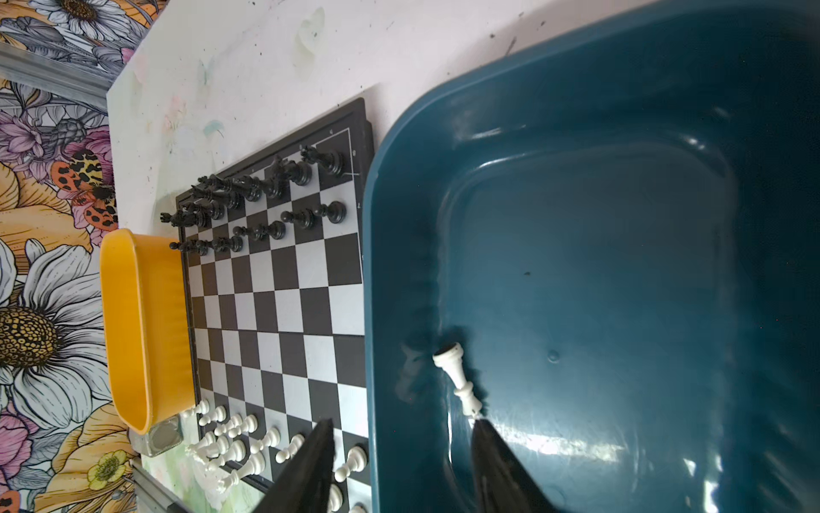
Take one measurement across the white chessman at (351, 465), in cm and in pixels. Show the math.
Actual size ≈ 2.8 cm
Endpoints: (341, 481), (363, 450)
Size in the image = √((363 − 341)² + (481 − 450)²) = 38 px
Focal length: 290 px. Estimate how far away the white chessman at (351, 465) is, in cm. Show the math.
Distance = focal length × actual size ÷ size in the image = 290 × 2.8 ÷ 38 = 21.4 cm
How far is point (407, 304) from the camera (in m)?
0.17
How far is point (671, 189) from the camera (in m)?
0.13
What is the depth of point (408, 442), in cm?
17.2
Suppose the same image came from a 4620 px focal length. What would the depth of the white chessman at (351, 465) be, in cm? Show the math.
Distance = focal length × actual size ÷ size in the image = 4620 × 2.8 ÷ 38 = 340.4 cm
